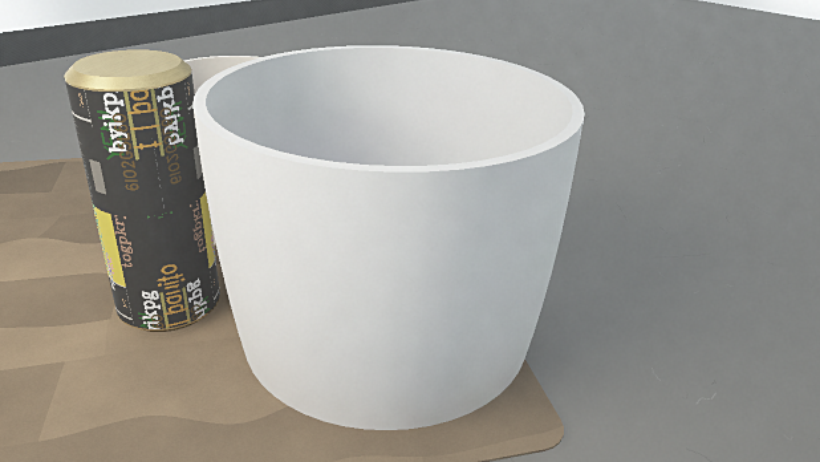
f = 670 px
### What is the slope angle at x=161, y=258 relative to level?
90°

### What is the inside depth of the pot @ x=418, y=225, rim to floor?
12.4 cm

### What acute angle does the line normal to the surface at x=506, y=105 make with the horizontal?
1°

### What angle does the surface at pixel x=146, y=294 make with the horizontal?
90°

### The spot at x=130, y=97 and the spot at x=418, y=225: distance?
14.2 cm

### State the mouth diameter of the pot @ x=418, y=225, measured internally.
15.8 cm

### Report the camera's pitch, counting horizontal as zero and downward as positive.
30°

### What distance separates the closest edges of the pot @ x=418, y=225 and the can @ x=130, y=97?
0.9 cm

